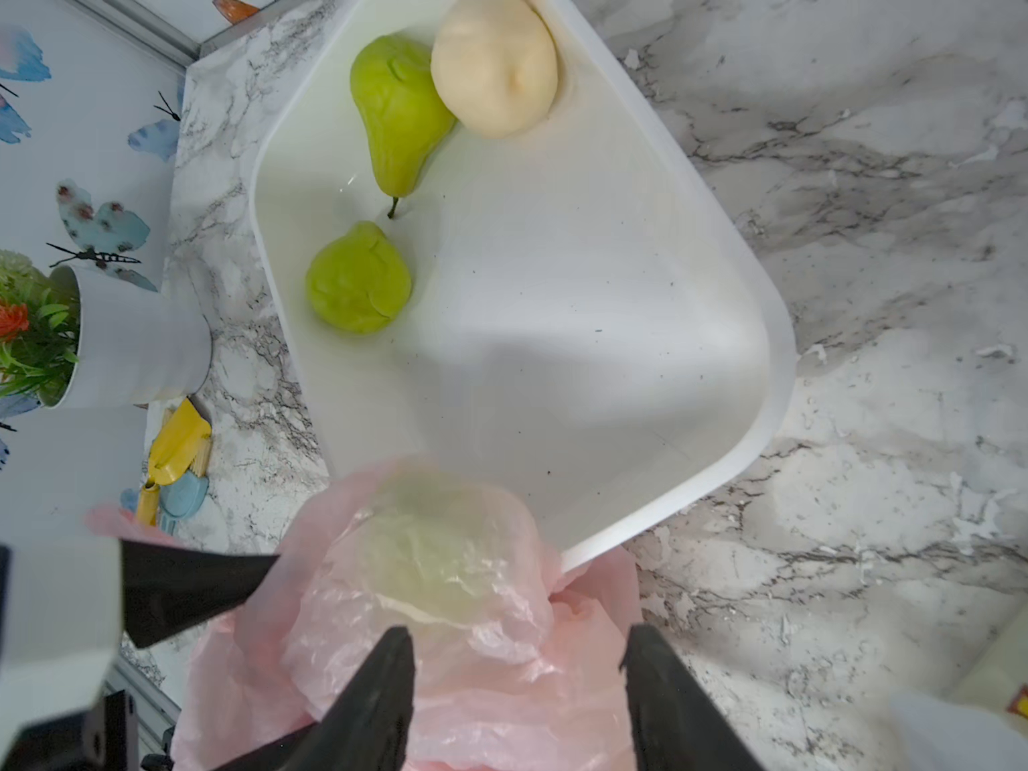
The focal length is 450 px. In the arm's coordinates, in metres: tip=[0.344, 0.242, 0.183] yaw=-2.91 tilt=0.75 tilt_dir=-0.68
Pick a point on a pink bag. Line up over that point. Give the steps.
Pink bag: pixel (541, 679)
Spot straight below the gripper: (668, 532)
Error right in the picture ≈ -0.017 m
Error up in the picture ≈ -0.028 m
Picture right, in the arm's axes = (cos(yaw), sin(yaw)) = (cos(-2.91), sin(-2.91)) = (-0.973, -0.230)
Picture up, in the arm's axes = (-sin(yaw), cos(yaw)) = (0.230, -0.973)
Move = error right × picture right + error up × picture up = -0.017 × (-0.973, -0.230) + (-0.028) × (0.230, -0.973) = (0.010, 0.031) m
New position = tip + move = (0.344, 0.242) + (0.010, 0.031) = (0.354, 0.273) m
Distance to move = √(0.010² + 0.031²) = 0.033 m
Already lined up (within 0.02 m)? 0.033 ≥ 0.02, so no
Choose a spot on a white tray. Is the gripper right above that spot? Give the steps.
White tray: pixel (581, 364)
Spot straight below the gripper: (668, 532)
Error right in the picture ≈ -0.047 m
Error up in the picture ≈ 0.090 m
Picture right, in the arm's axes = (cos(yaw), sin(yaw)) = (cos(-2.91), sin(-2.91)) = (-0.973, -0.230)
Picture up, in the arm's axes = (-sin(yaw), cos(yaw)) = (0.230, -0.973)
Move = error right × picture right + error up × picture up = -0.047 × (-0.973, -0.230) + 0.090 × (0.230, -0.973) = (0.066, -0.077) m
New position = tip + move = (0.344, 0.242) + (0.066, -0.077) = (0.410, 0.165) m
Distance to move = √(0.066² + (-0.077)²) = 0.101 m
Lined up (within 0.02 m)? 0.101 ≥ 0.02, so no
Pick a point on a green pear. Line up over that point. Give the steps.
Green pear: pixel (358, 274)
Spot straight below the gripper: (668, 532)
Error right in the picture ≈ -0.183 m
Error up in the picture ≈ 0.150 m
Picture right, in the arm's axes = (cos(yaw), sin(yaw)) = (cos(-2.91), sin(-2.91)) = (-0.973, -0.230)
Picture up, in the arm's axes = (-sin(yaw), cos(yaw)) = (0.230, -0.973)
Move = error right × picture right + error up × picture up = -0.183 × (-0.973, -0.230) + 0.150 × (0.230, -0.973) = (0.213, -0.104) m
New position = tip + move = (0.344, 0.242) + (0.213, -0.104) = (0.557, 0.138) m
Distance to move = √(0.213² + (-0.104)²) = 0.237 m
Already lined up (within 0.02 m)? 0.237 ≥ 0.02, so no
